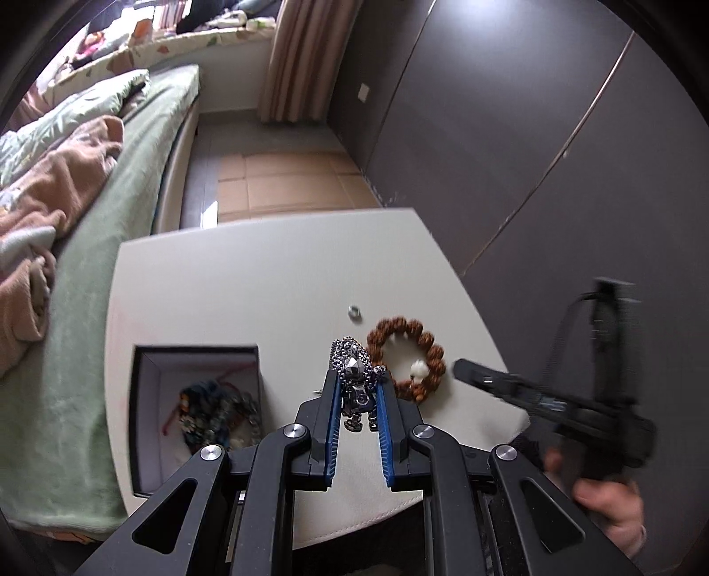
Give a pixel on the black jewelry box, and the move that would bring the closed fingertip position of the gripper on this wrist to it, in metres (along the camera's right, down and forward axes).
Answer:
(194, 398), offset (-0.131, 0.039, 0.054)

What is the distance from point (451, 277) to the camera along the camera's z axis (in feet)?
1.168

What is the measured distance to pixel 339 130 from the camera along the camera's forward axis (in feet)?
4.487

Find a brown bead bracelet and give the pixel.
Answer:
[409,356]

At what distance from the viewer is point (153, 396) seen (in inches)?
6.95

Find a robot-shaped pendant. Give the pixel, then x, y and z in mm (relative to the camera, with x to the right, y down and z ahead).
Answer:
(356, 377), at (0, 30, 115)

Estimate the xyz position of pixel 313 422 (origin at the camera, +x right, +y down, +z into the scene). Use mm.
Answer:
(-14, 38, 84)

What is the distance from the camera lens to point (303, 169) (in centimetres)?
115.8

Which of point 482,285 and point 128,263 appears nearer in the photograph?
point 128,263

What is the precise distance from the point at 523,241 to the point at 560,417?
1.959ft

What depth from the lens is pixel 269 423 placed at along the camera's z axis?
0.213m

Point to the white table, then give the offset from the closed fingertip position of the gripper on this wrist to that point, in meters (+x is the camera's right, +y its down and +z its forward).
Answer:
[248,283], offset (-0.115, -0.060, 0.146)

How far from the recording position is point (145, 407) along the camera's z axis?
0.158 meters

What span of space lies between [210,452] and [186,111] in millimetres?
1162

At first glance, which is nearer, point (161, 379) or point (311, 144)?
point (161, 379)

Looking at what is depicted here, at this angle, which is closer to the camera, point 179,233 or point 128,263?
point 128,263

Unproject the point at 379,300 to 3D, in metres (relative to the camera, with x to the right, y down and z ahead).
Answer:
(0.026, -0.008, 0.310)

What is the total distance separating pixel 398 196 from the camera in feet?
3.346

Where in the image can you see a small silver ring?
[354,311]

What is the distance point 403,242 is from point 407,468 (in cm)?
33.7

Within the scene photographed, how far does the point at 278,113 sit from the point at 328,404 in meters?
1.685

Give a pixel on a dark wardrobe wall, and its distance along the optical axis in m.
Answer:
(509,132), 0.513 m

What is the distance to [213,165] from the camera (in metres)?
1.035
